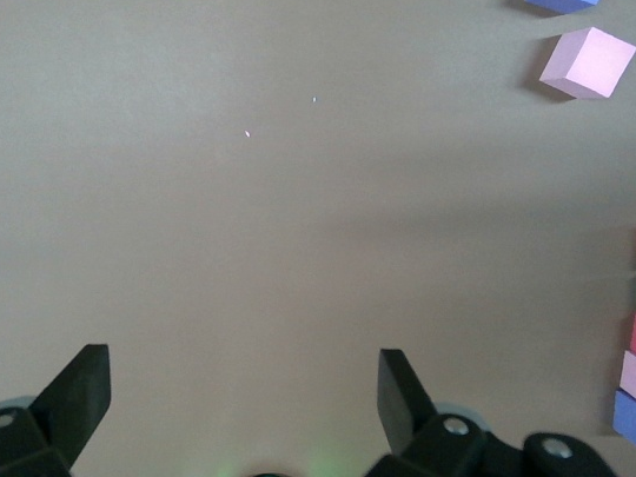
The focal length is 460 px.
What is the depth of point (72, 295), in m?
0.670
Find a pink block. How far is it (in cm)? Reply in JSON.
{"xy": [588, 64], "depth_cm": 53.4}
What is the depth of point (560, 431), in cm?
69.3
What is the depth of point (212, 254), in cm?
65.3
